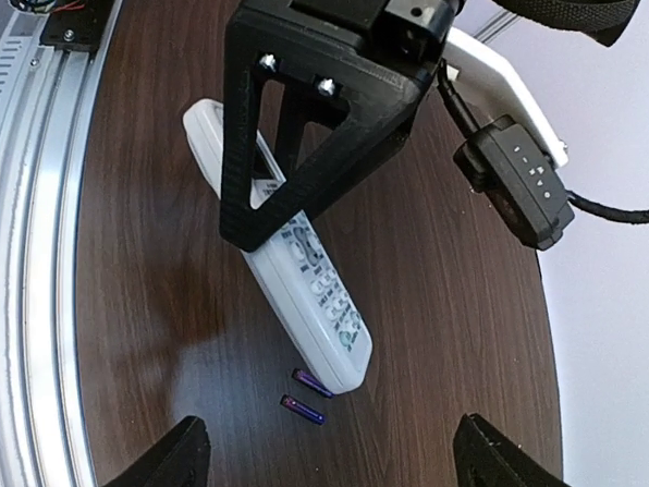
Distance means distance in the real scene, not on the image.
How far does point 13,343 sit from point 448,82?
0.33 meters

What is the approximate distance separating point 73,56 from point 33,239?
0.651ft

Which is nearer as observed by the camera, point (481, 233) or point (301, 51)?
point (301, 51)

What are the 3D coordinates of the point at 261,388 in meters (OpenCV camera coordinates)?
(-0.055, 0.126, 0.302)

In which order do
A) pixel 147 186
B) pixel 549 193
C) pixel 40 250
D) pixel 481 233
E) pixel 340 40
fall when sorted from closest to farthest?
1. pixel 340 40
2. pixel 549 193
3. pixel 40 250
4. pixel 147 186
5. pixel 481 233

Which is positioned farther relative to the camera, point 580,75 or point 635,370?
point 580,75

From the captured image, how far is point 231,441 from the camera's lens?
10.77 inches

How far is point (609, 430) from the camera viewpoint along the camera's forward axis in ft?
1.56

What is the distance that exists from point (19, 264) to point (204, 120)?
223mm

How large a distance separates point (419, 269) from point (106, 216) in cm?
34.7

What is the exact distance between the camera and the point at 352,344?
0.14 m

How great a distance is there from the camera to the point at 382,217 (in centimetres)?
43.2

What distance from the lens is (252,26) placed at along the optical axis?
101 mm

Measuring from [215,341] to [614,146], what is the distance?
0.70 meters

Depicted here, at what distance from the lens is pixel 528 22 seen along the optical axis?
636mm

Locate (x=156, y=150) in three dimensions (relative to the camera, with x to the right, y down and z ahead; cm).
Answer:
(-15.7, -8.6, 31.3)

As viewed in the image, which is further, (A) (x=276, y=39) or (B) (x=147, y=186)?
(B) (x=147, y=186)

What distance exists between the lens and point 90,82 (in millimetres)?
292

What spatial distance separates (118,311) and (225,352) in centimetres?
9.7

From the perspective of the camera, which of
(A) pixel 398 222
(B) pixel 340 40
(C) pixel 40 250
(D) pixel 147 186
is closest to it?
(B) pixel 340 40

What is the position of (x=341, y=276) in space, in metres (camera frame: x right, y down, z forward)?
(0.017, 0.034, 0.379)

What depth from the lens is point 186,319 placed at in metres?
0.29

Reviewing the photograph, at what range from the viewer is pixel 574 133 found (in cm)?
57.7
